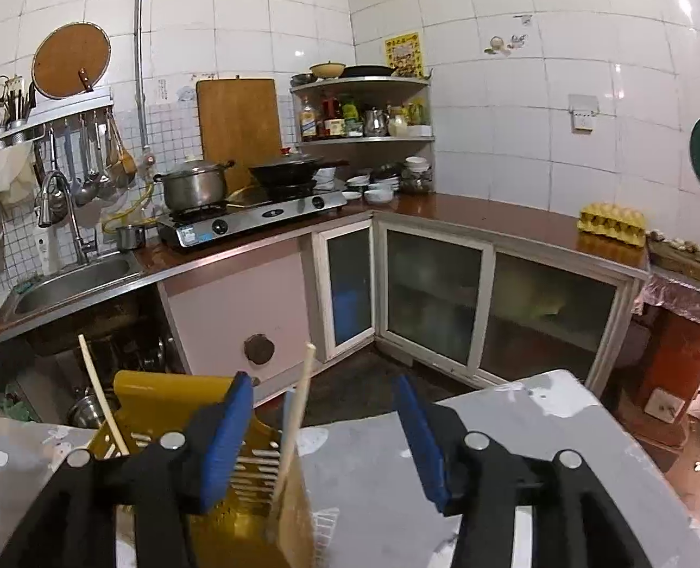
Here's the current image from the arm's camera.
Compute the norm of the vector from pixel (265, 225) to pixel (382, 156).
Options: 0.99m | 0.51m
0.99m

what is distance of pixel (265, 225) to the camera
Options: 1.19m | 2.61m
1.19m

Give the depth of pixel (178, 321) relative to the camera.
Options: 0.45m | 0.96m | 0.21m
0.96m

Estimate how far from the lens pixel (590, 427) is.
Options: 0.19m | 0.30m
0.30m

